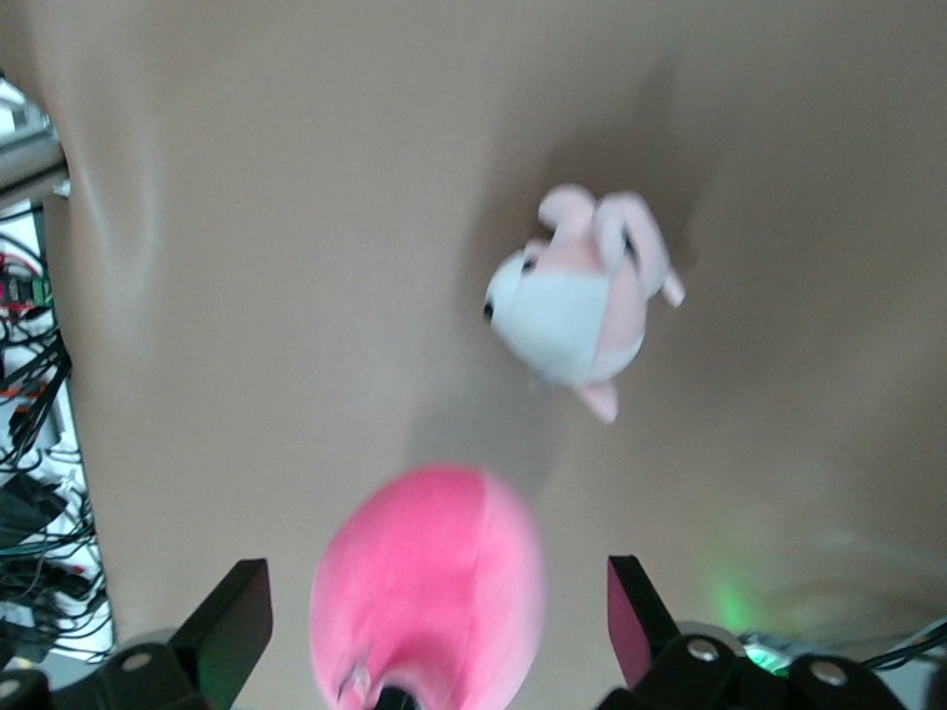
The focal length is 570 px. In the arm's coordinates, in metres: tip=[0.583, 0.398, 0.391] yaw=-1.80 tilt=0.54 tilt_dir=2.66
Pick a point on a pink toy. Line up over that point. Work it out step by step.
Pink toy: pixel (567, 299)
Spot straight below the gripper: (527, 153)
Gap right in the picture: about 0.039 m
Gap up in the picture: about -0.048 m
Picture right, in the arm's axes = (cos(yaw), sin(yaw)) = (cos(-1.80), sin(-1.80)) = (-0.227, -0.974)
Picture up, in the arm's axes = (-sin(yaw), cos(yaw)) = (0.974, -0.227)
Move = gap right * picture right + gap up * picture up = 0.039 * (-0.227, -0.974) + (-0.048) * (0.974, -0.227) = (-0.056, -0.027) m
Goal = tip + move = (0.583, 0.398) + (-0.056, -0.027) = (0.527, 0.371) m
Distance to move = sqrt((-0.056)^2 + (-0.027)^2) = 0.062 m
Lined up to begin with (within 0.02 m)? 0.062 >= 0.02, so no
